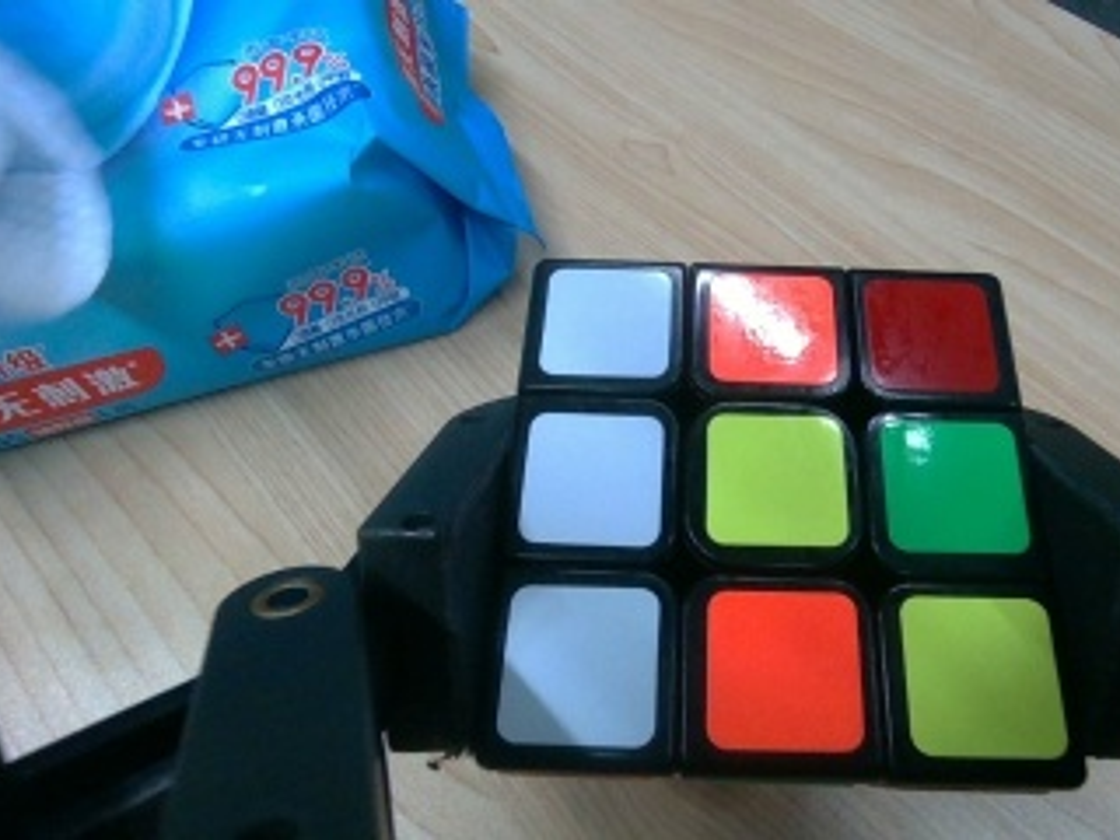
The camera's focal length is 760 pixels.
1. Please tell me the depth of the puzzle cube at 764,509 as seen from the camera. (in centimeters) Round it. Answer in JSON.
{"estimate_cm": 7}
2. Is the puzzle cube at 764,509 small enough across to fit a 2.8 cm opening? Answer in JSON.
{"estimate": false}
